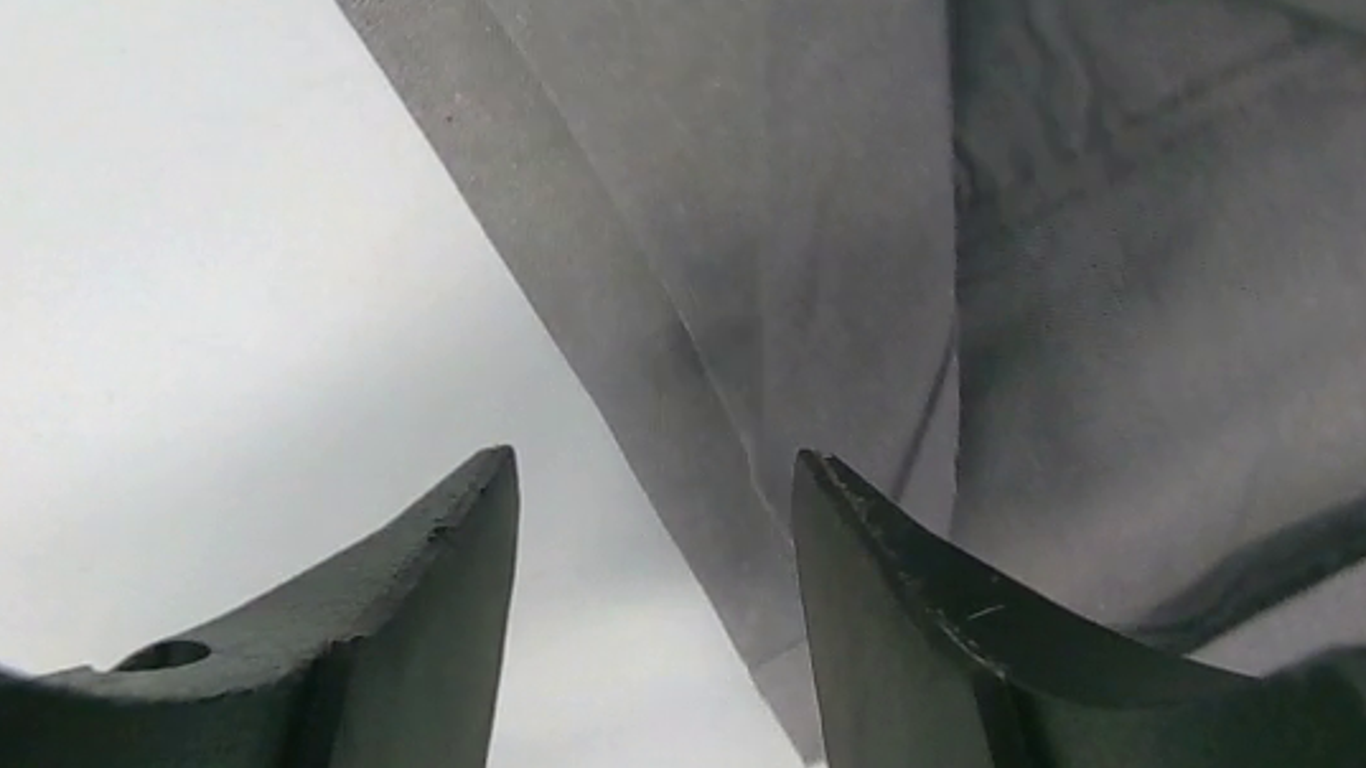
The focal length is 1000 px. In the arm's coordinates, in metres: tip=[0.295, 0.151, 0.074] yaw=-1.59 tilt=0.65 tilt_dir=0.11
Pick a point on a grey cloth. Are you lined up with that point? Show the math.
Grey cloth: pixel (962, 115)
Where the gripper would land, going straight down: (675, 352)
Gap right in the picture ≈ 0.052 m
Gap up in the picture ≈ 0.047 m
Picture right, in the arm's axes = (cos(yaw), sin(yaw)) = (cos(-1.59), sin(-1.59)) = (-0.019, -1.000)
Picture up, in the arm's axes = (-sin(yaw), cos(yaw)) = (1.000, -0.019)
Move = gap right · picture right + gap up · picture up = 0.052 · (-0.019, -1.000) + 0.047 · (1.000, -0.019) = (0.046, -0.053) m
Target = tip + move = (0.295, 0.151) + (0.046, -0.053) = (0.341, 0.098) m
Distance to move = √(0.046² + (-0.053)²) = 0.070 m
Lined up (within 0.02 m)? 0.070 ≥ 0.02, so no
